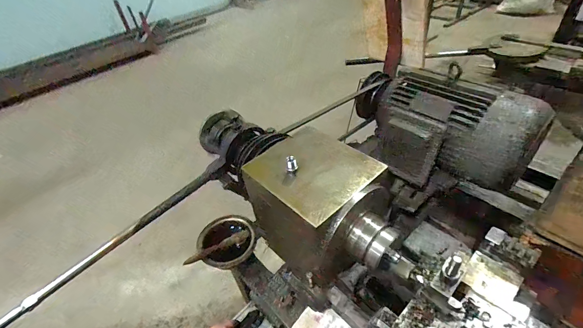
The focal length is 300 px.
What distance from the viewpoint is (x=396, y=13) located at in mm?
810

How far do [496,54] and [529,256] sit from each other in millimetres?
908

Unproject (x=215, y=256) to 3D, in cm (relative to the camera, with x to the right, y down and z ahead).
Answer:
(-17.2, 20.8, 67.2)

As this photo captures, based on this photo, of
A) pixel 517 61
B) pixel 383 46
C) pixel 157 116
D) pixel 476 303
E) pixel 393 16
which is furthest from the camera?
pixel 517 61

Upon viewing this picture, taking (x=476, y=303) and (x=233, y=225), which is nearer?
(x=476, y=303)

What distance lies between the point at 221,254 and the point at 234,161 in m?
0.220

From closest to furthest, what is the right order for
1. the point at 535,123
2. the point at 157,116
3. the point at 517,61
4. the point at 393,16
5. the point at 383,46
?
1. the point at 535,123
2. the point at 157,116
3. the point at 393,16
4. the point at 383,46
5. the point at 517,61

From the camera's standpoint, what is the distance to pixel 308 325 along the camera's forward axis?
0.562 m

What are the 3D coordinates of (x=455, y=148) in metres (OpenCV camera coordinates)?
(0.314, -0.029, 0.573)

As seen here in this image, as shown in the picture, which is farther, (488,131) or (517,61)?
(517,61)

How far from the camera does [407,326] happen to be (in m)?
0.374

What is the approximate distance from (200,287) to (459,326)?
1.396 metres

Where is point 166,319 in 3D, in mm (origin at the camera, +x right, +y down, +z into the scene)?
(-556, 693, 1334)

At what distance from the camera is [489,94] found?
581 mm

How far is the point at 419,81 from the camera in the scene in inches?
25.48

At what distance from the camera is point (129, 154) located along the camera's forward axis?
0.639 metres

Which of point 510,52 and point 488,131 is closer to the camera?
point 488,131

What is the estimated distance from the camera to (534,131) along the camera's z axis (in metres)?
0.527

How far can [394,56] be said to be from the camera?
89.4 centimetres

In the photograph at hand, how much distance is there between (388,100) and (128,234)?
0.605 m

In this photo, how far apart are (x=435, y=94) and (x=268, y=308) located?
0.572 m

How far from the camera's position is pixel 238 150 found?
0.627 meters

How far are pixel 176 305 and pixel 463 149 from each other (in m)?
1.392
